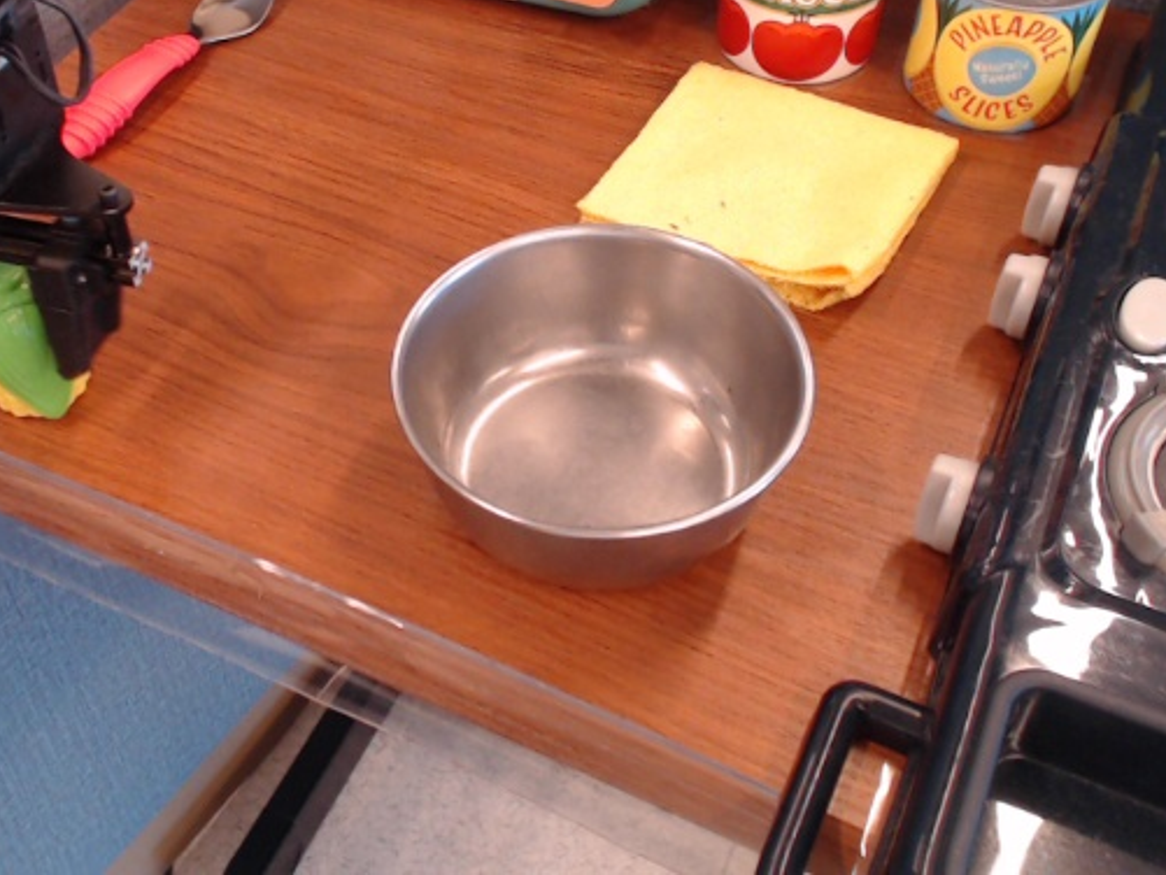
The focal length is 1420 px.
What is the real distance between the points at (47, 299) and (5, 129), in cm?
4.9
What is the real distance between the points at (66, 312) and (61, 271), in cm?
1.6
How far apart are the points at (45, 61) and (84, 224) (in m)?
0.050
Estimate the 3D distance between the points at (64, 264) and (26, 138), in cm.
4.0
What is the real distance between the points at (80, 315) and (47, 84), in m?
0.067
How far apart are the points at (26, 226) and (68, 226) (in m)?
0.020
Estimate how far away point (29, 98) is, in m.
0.400
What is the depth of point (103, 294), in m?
0.430
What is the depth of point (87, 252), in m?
0.399
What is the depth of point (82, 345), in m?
0.414
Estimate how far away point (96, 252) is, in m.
0.398
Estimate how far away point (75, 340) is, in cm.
41.1
